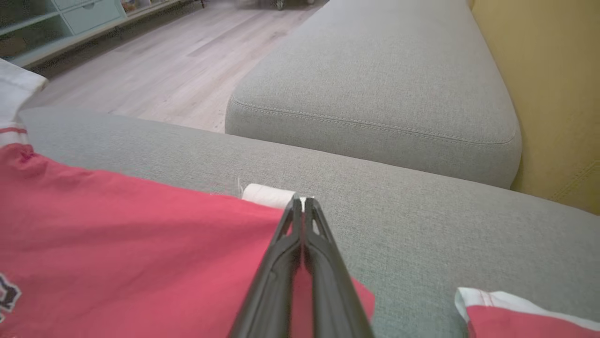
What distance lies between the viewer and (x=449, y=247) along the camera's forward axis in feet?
0.625

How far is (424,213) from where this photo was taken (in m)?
0.217

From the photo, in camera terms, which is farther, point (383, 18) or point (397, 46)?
point (383, 18)

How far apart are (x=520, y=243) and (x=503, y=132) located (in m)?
0.235

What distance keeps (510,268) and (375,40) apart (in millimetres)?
517

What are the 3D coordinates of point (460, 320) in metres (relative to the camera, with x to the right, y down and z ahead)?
(0.109, 0.090, 0.152)

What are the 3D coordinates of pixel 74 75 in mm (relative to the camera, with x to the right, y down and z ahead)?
(-1513, -750, 1473)

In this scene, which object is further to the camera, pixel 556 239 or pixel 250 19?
pixel 250 19

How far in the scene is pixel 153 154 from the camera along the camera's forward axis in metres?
0.290

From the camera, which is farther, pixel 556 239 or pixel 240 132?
pixel 240 132

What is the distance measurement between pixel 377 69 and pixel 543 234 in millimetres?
358

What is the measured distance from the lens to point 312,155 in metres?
0.297

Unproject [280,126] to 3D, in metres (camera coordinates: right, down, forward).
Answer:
(-0.036, -0.111, 0.423)

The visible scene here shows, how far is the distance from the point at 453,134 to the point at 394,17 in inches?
18.36

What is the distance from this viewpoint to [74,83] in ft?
4.580

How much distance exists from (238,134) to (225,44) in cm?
151.4

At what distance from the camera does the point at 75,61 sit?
165.0cm

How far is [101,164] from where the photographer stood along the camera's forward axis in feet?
0.908

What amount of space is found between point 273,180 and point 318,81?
0.267m

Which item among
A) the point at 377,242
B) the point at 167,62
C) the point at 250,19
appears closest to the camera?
the point at 377,242

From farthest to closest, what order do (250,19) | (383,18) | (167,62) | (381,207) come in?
1. (250,19)
2. (167,62)
3. (383,18)
4. (381,207)

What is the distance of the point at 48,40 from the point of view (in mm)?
1436

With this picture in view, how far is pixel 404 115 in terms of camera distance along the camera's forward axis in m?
0.367
